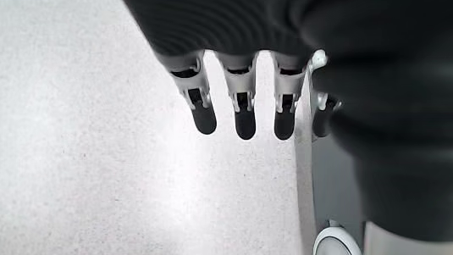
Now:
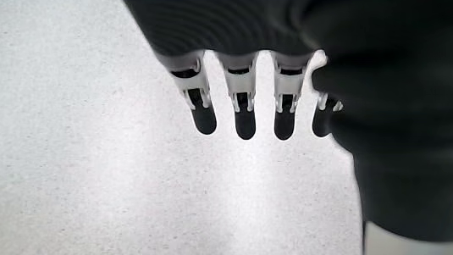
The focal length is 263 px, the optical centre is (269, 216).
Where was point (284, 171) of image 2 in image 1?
[176, 136]
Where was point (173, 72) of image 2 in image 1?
on the gripper
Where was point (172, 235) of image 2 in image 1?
[42, 201]
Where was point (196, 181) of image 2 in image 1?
[72, 144]
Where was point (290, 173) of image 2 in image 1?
[182, 138]
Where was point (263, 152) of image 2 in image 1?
[152, 115]
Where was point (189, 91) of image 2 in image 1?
on the gripper
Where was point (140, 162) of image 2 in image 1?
[1, 122]
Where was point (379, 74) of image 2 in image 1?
on the gripper
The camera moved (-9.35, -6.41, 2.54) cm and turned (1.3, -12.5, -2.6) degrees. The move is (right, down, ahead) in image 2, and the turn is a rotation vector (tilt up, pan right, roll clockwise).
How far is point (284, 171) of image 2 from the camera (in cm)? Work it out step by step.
Match in image 1: (176, 136)
Lens distortion: small
Without the rotation = (176, 136) rotated by (-1.3, 12.5, 2.6) degrees = (241, 144)
Disparity in x = 241 - 284 = -43 px
Pixels from centre = 241 - 269 = -28 px
Depth = (focal length * move right - pixels from centre * move ahead) / disparity = (263 * (-9.35) - (-28) * 2.54) / (-43) = (-2459.05 - (-71.12)) / (-43) = -2387.93 / (-43) = 55.5 cm
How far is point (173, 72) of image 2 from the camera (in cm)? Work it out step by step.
Match in image 1: it moves with the camera, so can't triangulate
Depth ~ 11.0 cm
